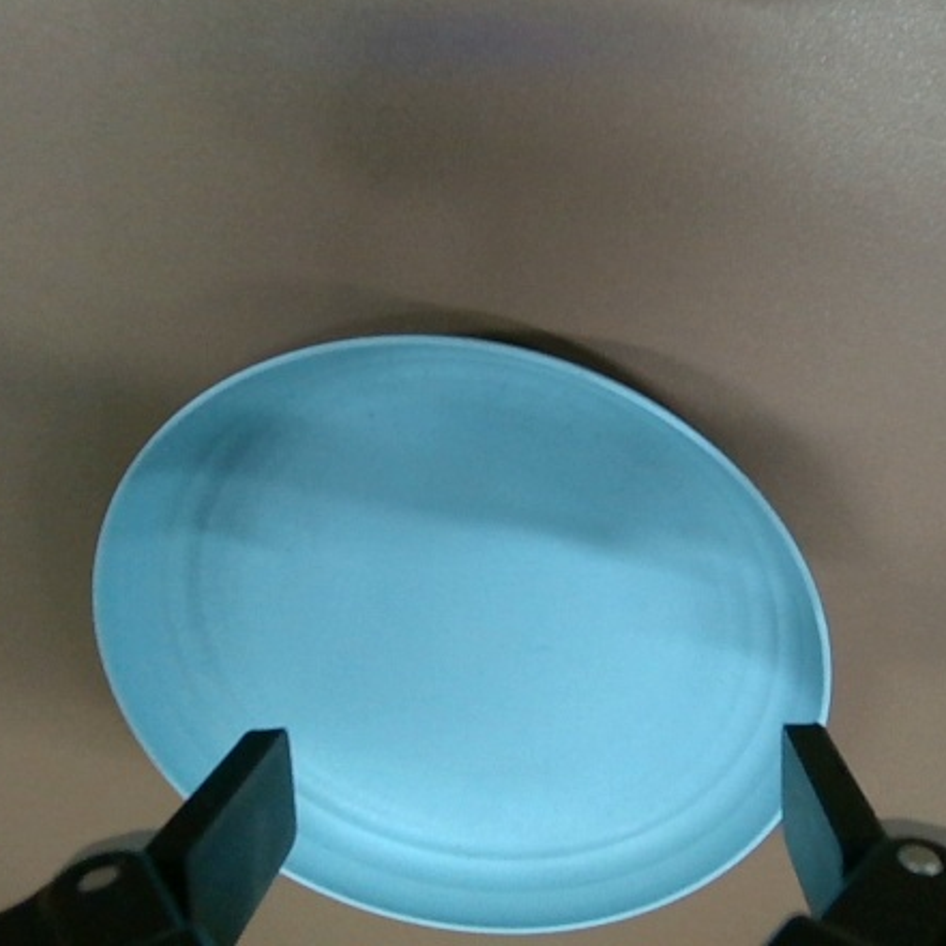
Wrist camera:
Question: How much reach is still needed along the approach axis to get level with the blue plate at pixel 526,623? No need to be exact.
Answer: 7 cm.

